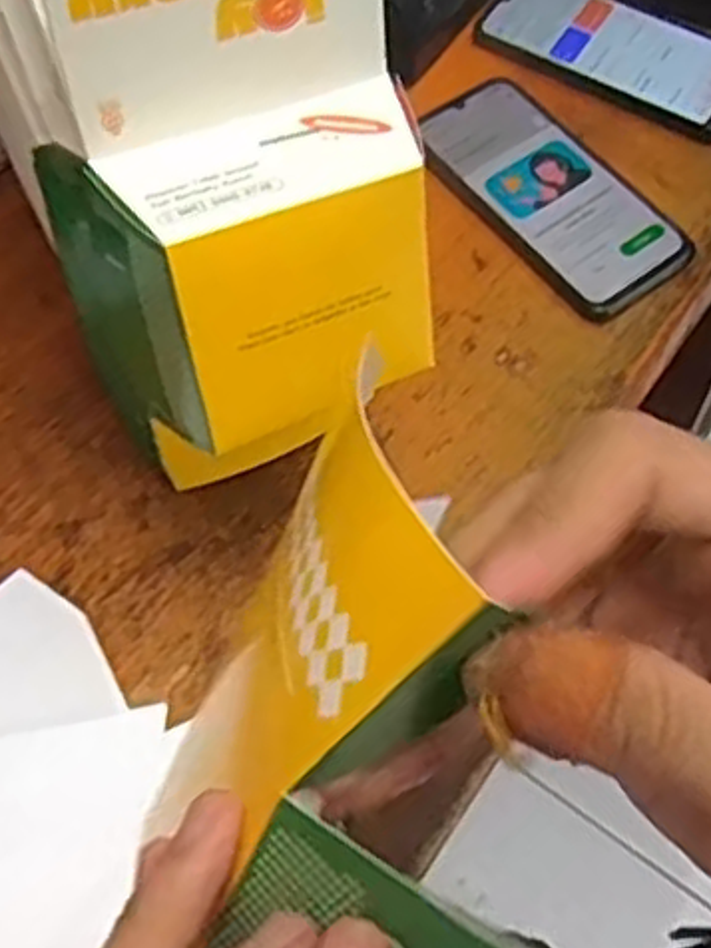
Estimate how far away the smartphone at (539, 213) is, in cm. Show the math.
Edge pixels: (450, 100), (651, 292)
Actual size parallel to the image plane ≈ 16.0 cm
Size in pixels = √((651 - 450)² + (292 - 100)²) = 278 px
Focal length ≈ 1120 px
Depth = focal length × actual size / size in pixels = 1120 × 16.0 / 278 = 64.5 cm
